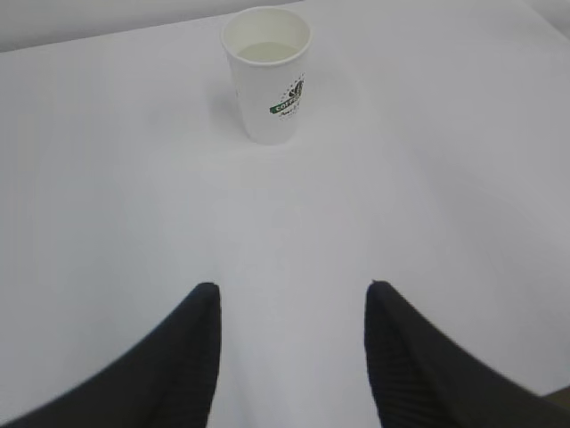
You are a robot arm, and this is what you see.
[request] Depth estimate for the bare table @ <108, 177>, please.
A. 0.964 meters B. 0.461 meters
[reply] B
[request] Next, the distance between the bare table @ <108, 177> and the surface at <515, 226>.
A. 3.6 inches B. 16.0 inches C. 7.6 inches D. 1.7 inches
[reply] B
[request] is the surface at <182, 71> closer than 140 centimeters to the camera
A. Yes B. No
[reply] A
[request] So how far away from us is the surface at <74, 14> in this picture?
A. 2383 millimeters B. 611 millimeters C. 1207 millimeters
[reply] B
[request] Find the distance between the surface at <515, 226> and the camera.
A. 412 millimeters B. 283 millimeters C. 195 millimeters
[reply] A
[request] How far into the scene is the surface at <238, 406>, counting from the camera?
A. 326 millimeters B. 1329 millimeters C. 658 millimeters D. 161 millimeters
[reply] A
